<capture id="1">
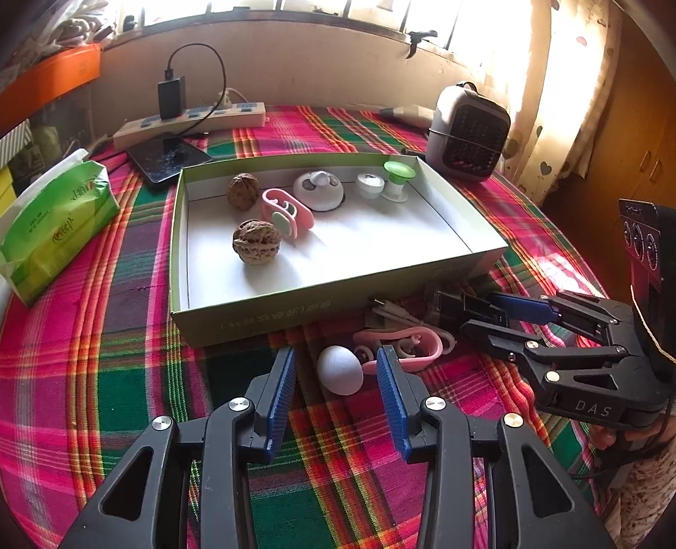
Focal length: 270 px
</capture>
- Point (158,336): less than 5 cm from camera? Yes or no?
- No.
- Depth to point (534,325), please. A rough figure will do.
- 19 cm.
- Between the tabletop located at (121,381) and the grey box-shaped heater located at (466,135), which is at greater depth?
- The grey box-shaped heater.
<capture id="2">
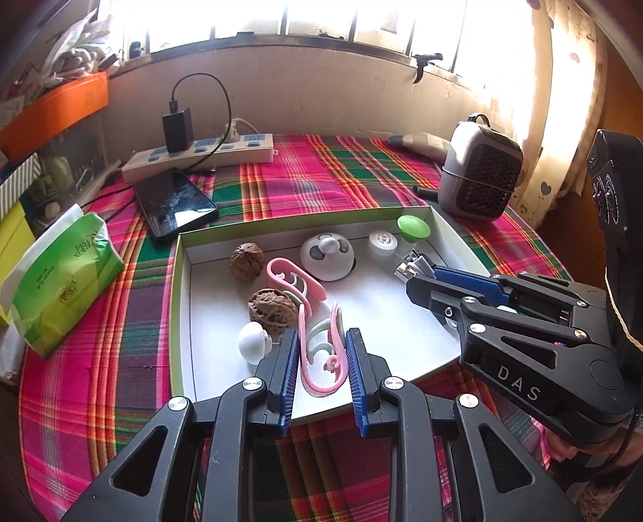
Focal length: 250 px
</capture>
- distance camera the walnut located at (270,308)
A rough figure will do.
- 15 cm.
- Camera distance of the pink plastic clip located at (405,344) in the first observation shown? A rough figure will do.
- 14 cm.
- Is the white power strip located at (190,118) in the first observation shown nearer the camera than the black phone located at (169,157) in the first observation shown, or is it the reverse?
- The black phone.
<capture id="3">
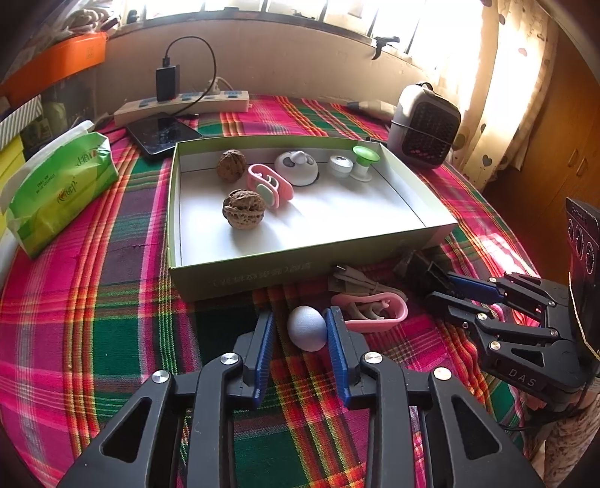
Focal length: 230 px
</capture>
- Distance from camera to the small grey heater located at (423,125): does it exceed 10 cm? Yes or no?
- Yes.
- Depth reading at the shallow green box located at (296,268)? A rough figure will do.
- 14 cm.
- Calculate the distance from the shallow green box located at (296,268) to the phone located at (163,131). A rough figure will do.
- 27 cm.
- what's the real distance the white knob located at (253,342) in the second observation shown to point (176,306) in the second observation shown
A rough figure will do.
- 6 cm.
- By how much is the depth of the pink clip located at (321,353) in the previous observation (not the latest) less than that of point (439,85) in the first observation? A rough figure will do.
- 39 cm.
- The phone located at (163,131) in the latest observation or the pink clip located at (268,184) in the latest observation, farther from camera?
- The phone.
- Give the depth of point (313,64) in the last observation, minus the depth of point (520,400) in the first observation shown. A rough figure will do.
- 28 cm.
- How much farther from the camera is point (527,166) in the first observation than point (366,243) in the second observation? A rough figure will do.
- 47 cm.
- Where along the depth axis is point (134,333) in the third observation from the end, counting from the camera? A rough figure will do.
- 12 cm.
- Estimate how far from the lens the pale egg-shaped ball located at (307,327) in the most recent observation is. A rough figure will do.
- 11 cm.
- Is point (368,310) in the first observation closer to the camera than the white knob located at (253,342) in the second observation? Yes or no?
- No.
